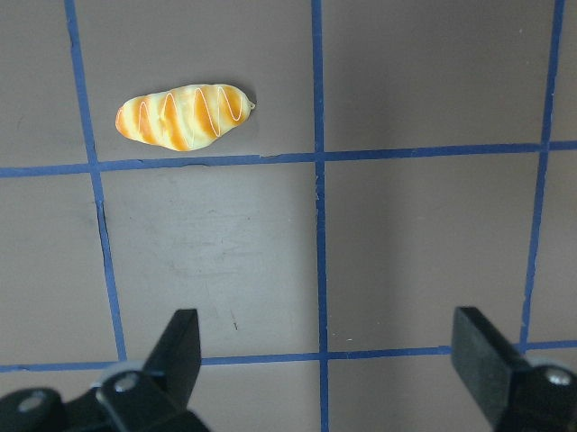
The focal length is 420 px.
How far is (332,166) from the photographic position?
1.479 feet

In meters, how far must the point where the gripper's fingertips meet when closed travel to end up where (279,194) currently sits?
0.306

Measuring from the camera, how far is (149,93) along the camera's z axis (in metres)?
0.430

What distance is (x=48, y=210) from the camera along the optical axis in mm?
459

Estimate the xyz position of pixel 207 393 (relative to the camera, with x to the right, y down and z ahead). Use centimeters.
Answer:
(-10.9, 22.2, 52.0)

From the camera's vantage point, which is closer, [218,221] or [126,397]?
[126,397]

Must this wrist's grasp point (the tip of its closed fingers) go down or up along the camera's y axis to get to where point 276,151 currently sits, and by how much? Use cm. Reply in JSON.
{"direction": "up", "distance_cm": 10.5}

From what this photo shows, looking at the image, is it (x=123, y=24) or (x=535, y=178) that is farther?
(x=535, y=178)

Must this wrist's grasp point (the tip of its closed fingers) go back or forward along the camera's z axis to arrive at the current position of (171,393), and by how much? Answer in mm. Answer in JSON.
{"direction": "back", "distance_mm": 49}

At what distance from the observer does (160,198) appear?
457 mm

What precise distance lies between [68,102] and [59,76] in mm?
25

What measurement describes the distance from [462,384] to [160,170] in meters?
0.441

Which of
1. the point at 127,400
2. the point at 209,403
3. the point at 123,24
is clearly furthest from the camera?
the point at 209,403

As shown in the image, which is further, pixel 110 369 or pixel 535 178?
pixel 110 369

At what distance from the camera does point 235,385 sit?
1.698ft

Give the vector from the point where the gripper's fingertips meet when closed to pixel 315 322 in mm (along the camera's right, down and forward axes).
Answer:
(12, 89, 338)

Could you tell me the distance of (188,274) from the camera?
0.481 meters

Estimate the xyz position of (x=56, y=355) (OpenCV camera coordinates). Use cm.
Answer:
(-28.8, 17.0, 50.5)

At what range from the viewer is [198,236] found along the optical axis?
1.539 feet

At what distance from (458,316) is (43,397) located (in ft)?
0.393

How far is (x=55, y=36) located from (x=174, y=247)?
0.244 m

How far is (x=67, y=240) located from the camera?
1.536ft

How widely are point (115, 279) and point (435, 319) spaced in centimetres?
37.3

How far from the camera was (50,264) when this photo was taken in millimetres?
475

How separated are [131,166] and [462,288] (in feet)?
1.298

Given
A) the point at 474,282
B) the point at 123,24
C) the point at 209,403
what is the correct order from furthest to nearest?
1. the point at 209,403
2. the point at 474,282
3. the point at 123,24

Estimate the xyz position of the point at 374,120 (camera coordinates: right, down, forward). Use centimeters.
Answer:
(8.2, -9.8, 43.9)
